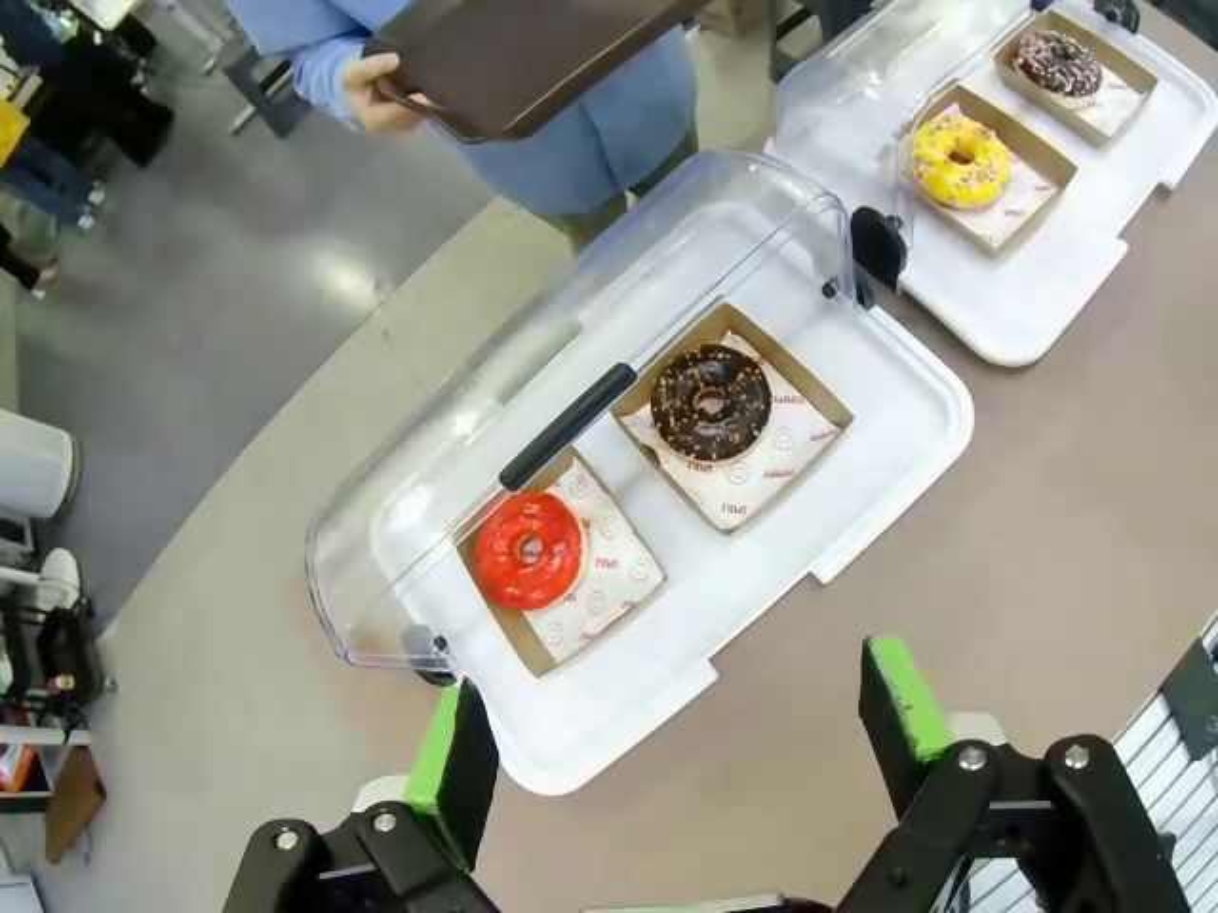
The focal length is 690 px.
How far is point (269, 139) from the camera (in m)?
2.39
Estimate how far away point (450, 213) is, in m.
1.89
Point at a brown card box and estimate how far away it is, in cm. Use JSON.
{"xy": [767, 343], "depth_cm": 51.6}
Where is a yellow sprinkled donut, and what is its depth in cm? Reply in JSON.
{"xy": [962, 162], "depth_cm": 50.1}
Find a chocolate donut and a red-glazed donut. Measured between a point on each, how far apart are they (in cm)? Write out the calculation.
Chocolate donut: pixel (712, 398), depth ~ 52.1 cm
Red-glazed donut: pixel (530, 552), depth ~ 53.4 cm
Offset across the image ~ 18.5 cm
Depth offset = 53.4 - 52.1 = 1.3 cm
Total distance = sqrt(offset across the image**2 + depth offset**2) = sqrt(18.5**2 + 1.3**2) = 18.5 cm
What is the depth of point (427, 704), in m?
0.56
